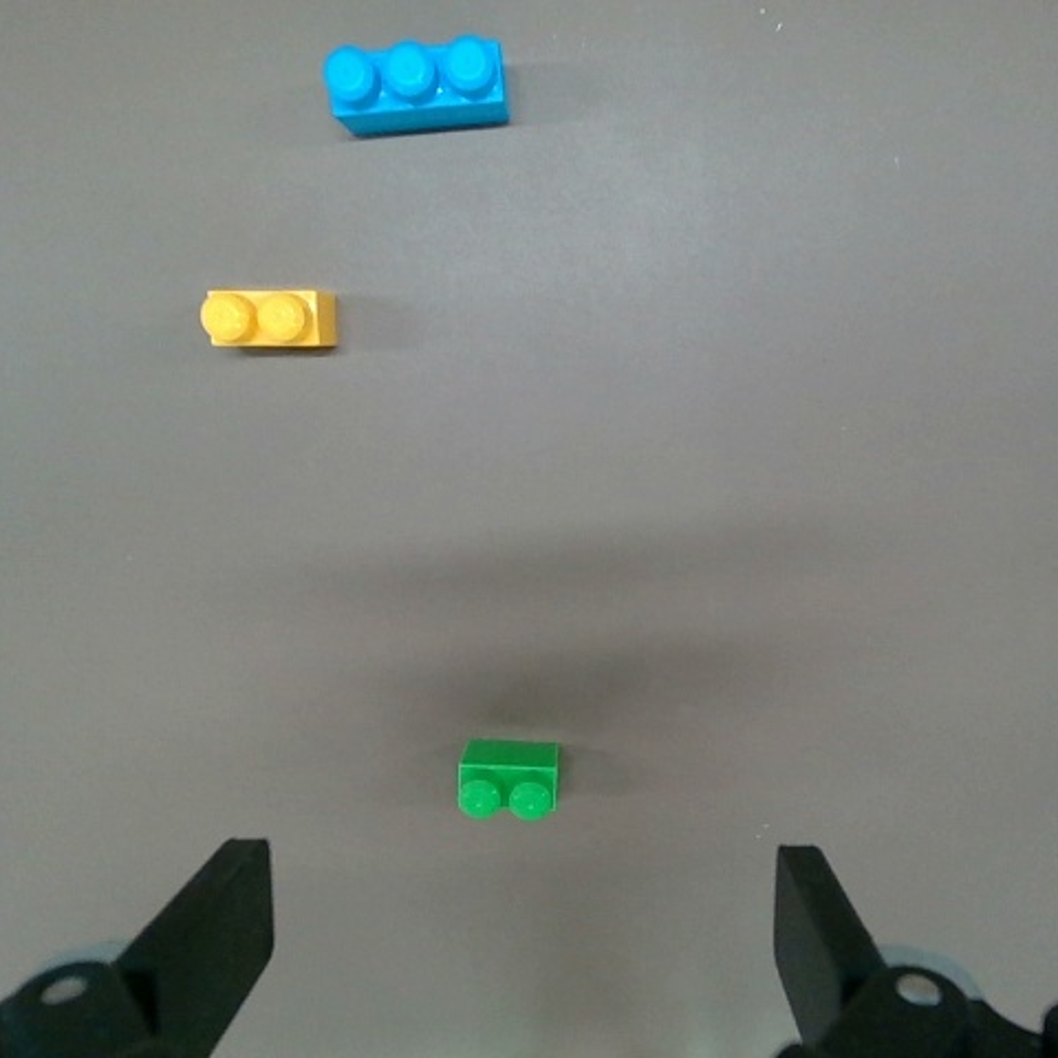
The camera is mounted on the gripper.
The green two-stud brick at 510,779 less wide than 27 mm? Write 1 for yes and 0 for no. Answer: 0
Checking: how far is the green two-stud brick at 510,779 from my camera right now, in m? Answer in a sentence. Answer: The distance from the camera to the green two-stud brick at 510,779 is 0.539 m.
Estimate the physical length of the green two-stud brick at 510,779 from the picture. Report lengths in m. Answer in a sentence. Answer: The longest side of the green two-stud brick at 510,779 is approximately 0.064 m.
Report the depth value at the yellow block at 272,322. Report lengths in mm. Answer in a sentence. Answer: Looking through the camera, the yellow block at 272,322 is about 474 mm away.
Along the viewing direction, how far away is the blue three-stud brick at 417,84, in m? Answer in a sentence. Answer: Measured from the camera, the blue three-stud brick at 417,84 is 0.442 m away.
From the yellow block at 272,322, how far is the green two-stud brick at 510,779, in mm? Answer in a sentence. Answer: The estimated distance from the green two-stud brick at 510,779 to the yellow block at 272,322 is 307 mm.
